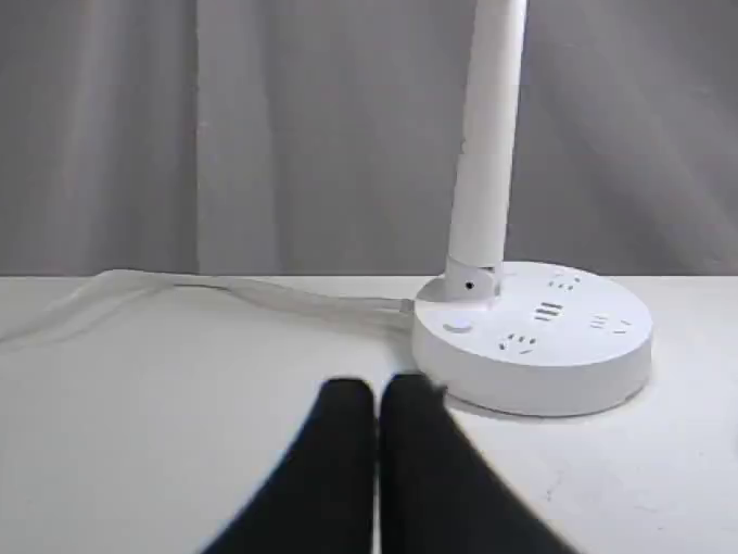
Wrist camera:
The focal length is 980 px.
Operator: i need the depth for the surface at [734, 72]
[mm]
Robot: About 1530 millimetres
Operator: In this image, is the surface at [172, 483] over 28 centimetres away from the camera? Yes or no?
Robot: Yes
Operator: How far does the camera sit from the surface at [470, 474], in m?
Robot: About 0.092 metres
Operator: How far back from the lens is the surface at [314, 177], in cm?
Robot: About 151.9 centimetres
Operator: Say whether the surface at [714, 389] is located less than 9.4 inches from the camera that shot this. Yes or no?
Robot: No
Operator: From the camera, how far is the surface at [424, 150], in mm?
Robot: About 1501 millimetres
